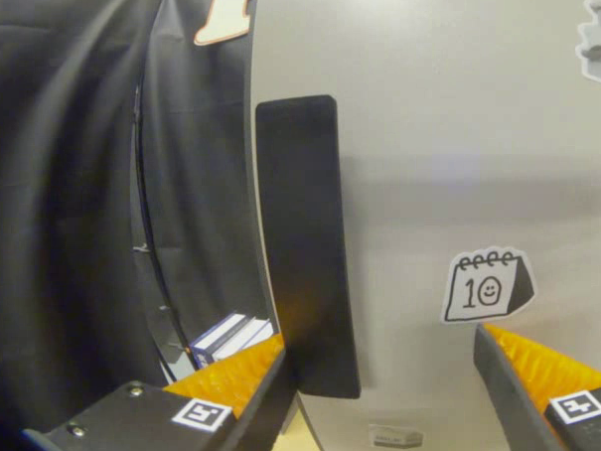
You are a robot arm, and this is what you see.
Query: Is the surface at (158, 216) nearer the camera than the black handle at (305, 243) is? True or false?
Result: False
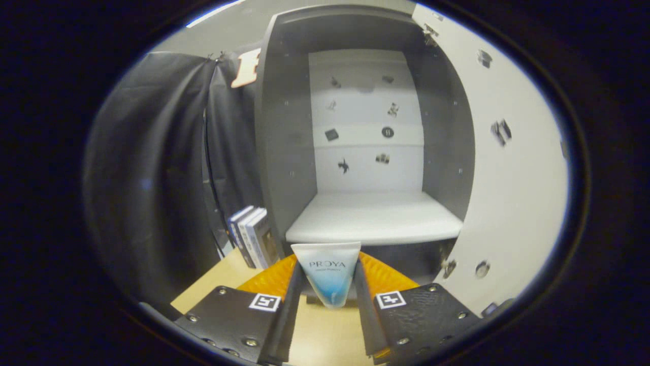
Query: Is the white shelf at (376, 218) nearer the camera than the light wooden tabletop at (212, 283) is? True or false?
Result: True
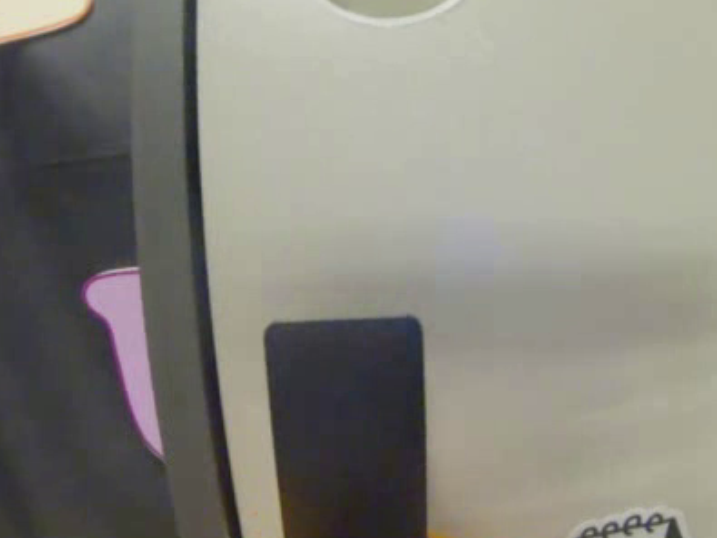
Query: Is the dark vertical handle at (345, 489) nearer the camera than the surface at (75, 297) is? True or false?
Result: True
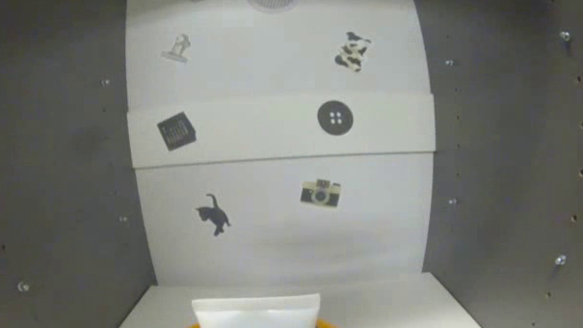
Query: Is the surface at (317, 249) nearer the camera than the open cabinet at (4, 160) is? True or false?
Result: False
